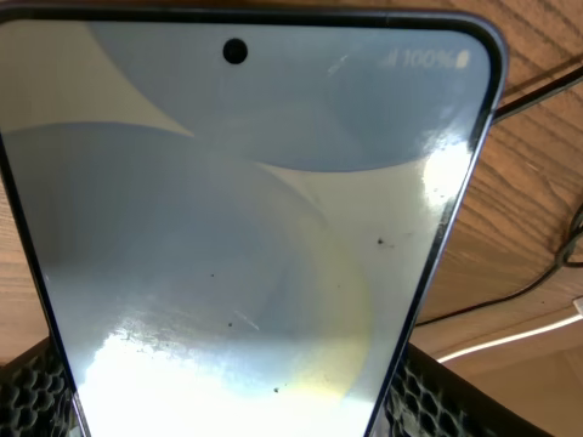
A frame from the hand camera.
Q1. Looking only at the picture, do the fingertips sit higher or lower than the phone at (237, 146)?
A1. lower

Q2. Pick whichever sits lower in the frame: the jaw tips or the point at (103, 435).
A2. the point at (103, 435)

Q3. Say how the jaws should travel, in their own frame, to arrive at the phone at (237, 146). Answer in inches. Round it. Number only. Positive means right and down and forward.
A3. [0, -2, 0]

